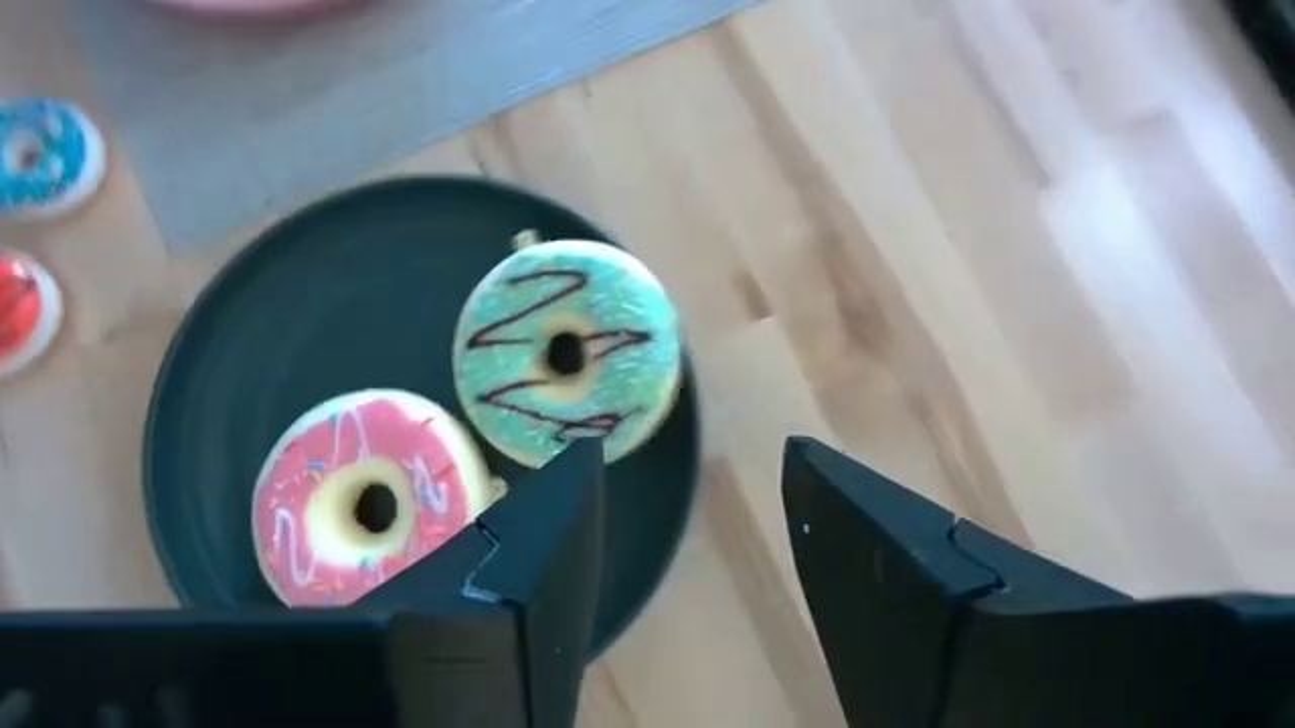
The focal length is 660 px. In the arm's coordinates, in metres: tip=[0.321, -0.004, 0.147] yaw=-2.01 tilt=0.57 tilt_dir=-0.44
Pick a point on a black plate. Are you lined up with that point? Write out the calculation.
Black plate: pixel (223, 365)
Where the gripper would land: (676, 492)
Offset right in the picture ≈ -0.175 m
Offset up in the picture ≈ 0.048 m
Picture right, in the arm's axes = (cos(yaw), sin(yaw)) = (cos(-2.01), sin(-2.01)) = (-0.425, -0.905)
Picture up, in the arm's axes = (-sin(yaw), cos(yaw)) = (0.905, -0.425)
Move = offset right * picture right + offset up * picture up = -0.175 * (-0.425, -0.905) + 0.048 * (0.905, -0.425) = (0.118, 0.138) m
Target = tip + move = (0.321, -0.004) + (0.118, 0.138) = (0.439, 0.134) m
Distance to move = sqrt(0.118^2 + 0.138^2) = 0.182 m
Lined up (within 0.02 m)? 0.182 >= 0.02, so no
